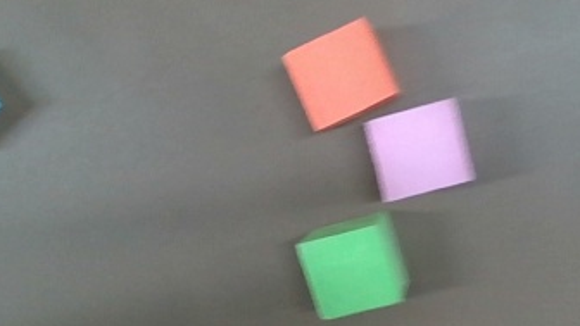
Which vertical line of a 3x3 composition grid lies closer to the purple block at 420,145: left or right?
right
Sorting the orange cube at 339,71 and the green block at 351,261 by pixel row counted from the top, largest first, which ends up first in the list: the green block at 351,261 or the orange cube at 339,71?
the green block
